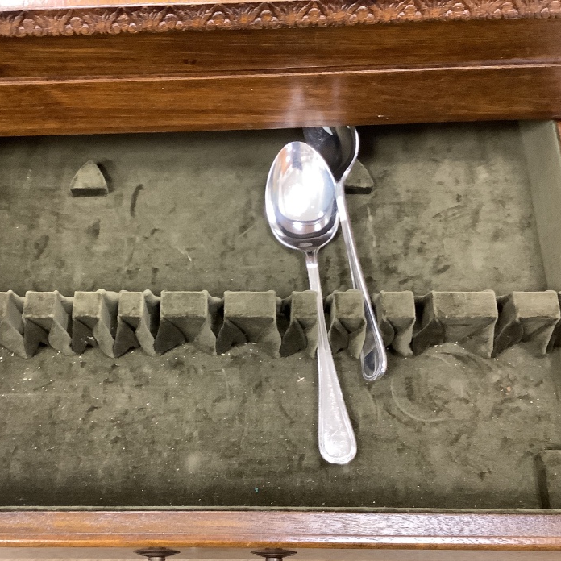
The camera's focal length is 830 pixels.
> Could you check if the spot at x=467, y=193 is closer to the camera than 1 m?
Yes
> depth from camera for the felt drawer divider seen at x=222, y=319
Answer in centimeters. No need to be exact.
51 cm
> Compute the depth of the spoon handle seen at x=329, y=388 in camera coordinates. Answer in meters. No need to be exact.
0.51 m
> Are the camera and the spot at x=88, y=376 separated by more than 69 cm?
No
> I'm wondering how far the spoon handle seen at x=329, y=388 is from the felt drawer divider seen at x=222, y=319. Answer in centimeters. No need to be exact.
8 cm
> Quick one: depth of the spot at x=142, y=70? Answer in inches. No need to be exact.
19 in
